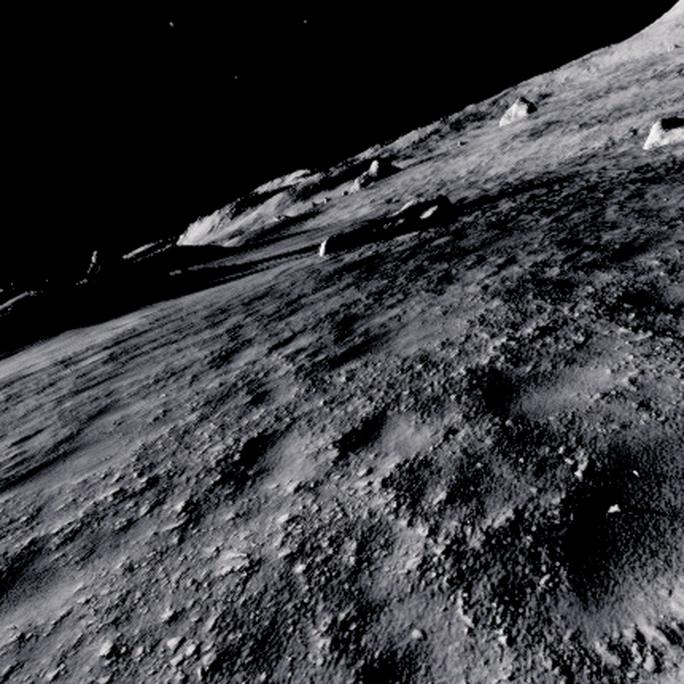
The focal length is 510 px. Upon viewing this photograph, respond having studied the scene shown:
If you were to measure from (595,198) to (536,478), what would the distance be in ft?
42.2

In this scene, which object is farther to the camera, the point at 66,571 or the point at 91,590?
the point at 66,571

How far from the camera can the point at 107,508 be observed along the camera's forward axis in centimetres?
440

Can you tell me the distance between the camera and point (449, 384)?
4874 millimetres

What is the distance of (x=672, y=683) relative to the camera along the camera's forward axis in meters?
1.99

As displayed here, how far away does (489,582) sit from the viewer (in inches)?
102

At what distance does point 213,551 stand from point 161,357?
25.2 feet

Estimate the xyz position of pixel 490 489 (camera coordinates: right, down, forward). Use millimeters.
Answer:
(848, 846, 3253)

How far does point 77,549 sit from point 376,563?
2449 millimetres

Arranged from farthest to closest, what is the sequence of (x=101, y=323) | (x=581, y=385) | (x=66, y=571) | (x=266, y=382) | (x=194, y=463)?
(x=101, y=323), (x=266, y=382), (x=194, y=463), (x=581, y=385), (x=66, y=571)

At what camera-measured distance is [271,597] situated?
2860mm

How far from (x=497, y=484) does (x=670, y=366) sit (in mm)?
1780

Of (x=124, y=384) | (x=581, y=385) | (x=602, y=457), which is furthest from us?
(x=124, y=384)

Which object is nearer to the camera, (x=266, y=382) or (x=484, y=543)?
(x=484, y=543)

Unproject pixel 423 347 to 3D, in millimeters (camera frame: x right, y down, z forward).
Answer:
(901, 35, 6058)

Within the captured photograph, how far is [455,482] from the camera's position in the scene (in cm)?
341

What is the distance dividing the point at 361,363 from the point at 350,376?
36cm

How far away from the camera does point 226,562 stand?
128 inches

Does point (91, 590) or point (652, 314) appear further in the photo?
point (652, 314)

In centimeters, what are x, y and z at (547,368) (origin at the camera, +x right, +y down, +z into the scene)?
(170, 19, 461)

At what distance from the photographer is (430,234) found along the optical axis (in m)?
16.9

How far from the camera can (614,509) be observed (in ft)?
9.18

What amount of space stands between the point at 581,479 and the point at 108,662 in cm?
272
